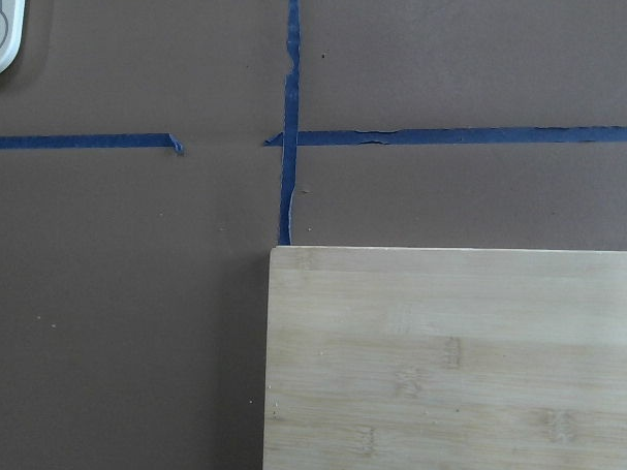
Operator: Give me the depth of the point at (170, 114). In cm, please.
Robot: It's roughly 35.3 cm from the lens.
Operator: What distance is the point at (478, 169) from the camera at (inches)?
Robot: The camera is 12.3 in from the point at (478, 169).
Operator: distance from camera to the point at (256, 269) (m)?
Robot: Depth: 0.331 m.
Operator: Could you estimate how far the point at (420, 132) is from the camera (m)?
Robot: About 0.322 m from the camera.
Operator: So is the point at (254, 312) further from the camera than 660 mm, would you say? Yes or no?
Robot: No.
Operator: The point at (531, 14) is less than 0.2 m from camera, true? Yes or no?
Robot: No.
